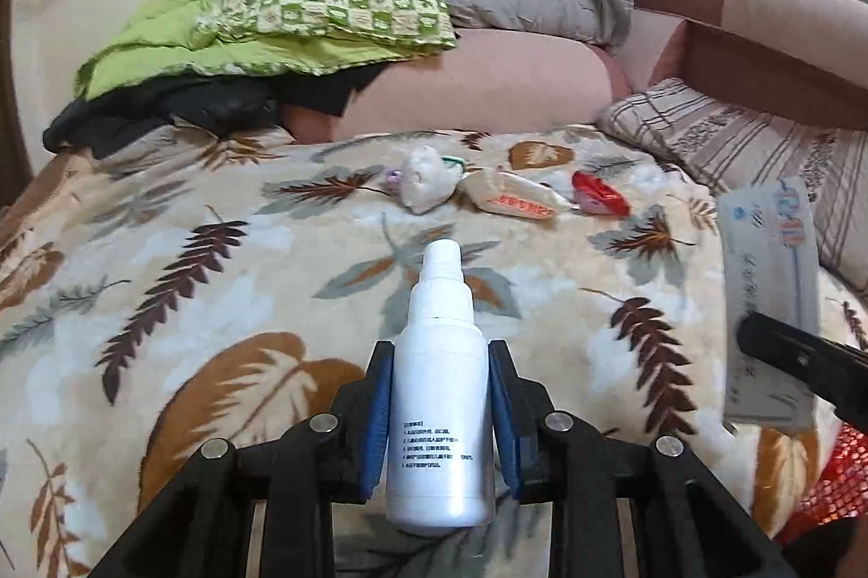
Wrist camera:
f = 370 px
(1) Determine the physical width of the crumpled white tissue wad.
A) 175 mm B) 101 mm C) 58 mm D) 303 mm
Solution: C
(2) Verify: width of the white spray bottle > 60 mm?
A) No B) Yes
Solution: A
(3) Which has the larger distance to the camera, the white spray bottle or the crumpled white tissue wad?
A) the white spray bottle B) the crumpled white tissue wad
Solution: B
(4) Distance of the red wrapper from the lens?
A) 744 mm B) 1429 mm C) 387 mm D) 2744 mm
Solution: C
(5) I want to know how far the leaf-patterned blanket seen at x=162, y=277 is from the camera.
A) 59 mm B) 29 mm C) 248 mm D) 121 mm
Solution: C
